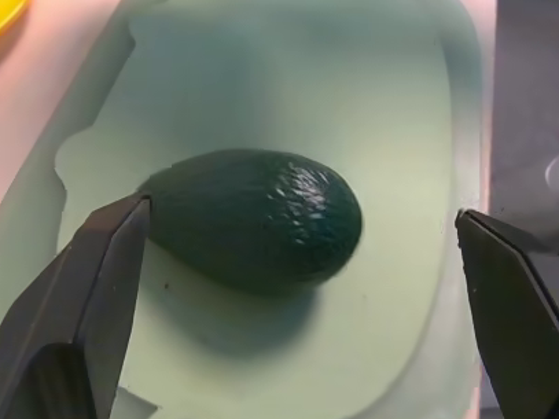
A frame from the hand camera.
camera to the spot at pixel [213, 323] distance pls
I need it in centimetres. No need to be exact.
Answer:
Close to 23 cm.
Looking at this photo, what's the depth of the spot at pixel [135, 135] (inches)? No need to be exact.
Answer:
It's about 11 in away.
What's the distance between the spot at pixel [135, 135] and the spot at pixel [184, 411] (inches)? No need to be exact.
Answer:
Just about 5 in.
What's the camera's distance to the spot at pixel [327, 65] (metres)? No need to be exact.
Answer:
The camera is 0.32 m from the spot at pixel [327, 65].
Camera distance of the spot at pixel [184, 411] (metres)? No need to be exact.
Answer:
Approximately 0.21 m.
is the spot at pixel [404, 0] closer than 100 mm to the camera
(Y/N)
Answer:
N
